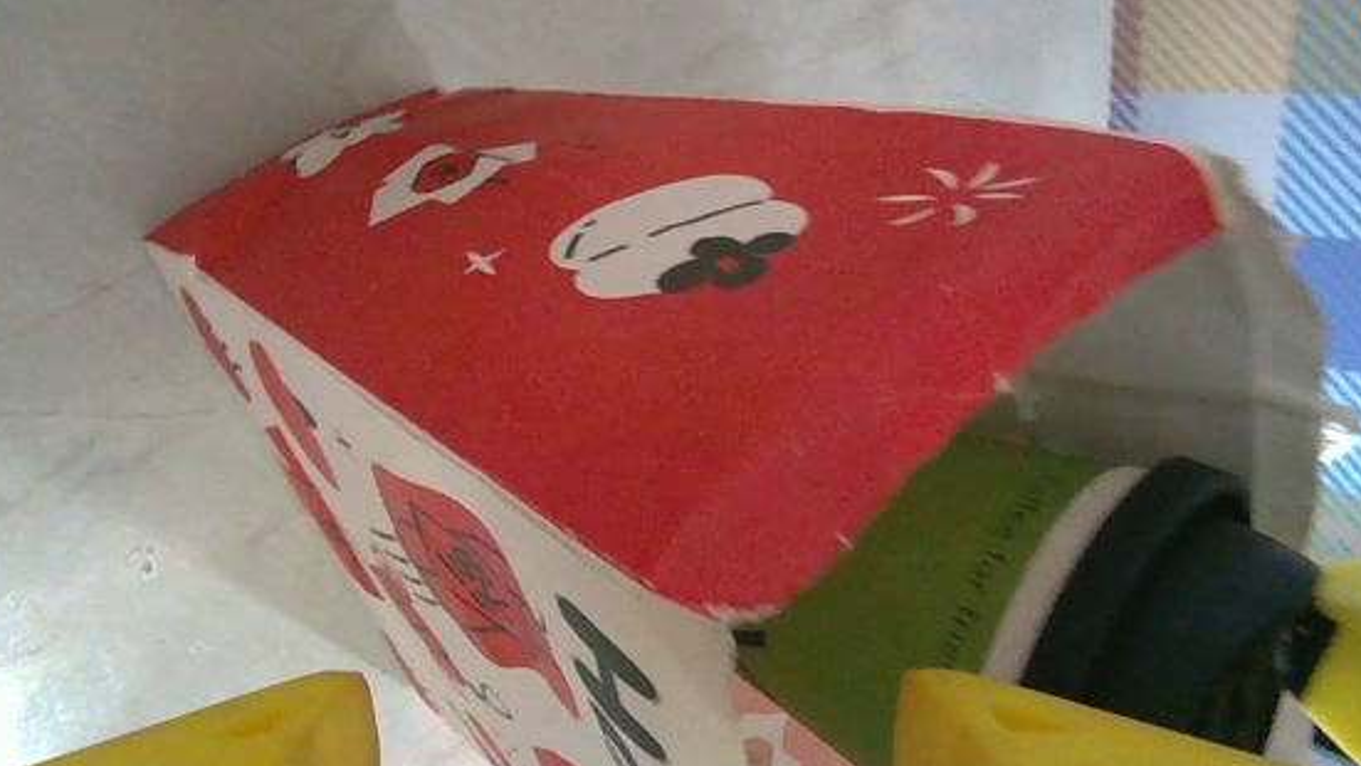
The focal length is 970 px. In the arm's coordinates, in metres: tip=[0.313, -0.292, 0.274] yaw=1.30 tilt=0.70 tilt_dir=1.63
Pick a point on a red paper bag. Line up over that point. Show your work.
Red paper bag: pixel (690, 379)
Going straight down, the gripper lands at: (93, 317)
Offset right in the picture ≈ 0.028 m
Offset up in the picture ≈ 0.025 m, ignoring height (the point only appears below the landing spot because of the viewpoint)
Picture right, in the arm's axes = (cos(yaw), sin(yaw)) = (cos(1.30), sin(1.30)) = (0.267, 0.964)
Picture up, in the arm's axes = (-sin(yaw), cos(yaw)) = (-0.964, 0.267)
Move = offset right · picture right + offset up · picture up = 0.028 · (0.267, 0.964) + 0.025 · (-0.964, 0.267) = (-0.017, 0.034) m
Goal = tip + move = (0.313, -0.292) + (-0.017, 0.034) = (0.296, -0.258) m
Length of the move = √((-0.017)² + 0.034²) = 0.038 m
Lined up before the move (within 0.02 m)? 0.038 ≥ 0.02, so no
